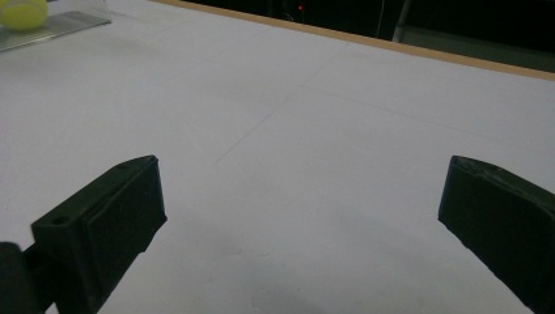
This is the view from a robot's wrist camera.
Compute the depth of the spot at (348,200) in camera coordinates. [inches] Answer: Close to 6.8 inches.
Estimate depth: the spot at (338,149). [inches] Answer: That's 8.2 inches.
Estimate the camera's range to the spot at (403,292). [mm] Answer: I'd estimate 132 millimeters.
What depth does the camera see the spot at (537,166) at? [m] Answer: Looks like 0.199 meters.
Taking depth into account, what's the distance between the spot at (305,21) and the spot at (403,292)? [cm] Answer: Approximately 183.7 centimeters.
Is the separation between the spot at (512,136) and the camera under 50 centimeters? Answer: yes
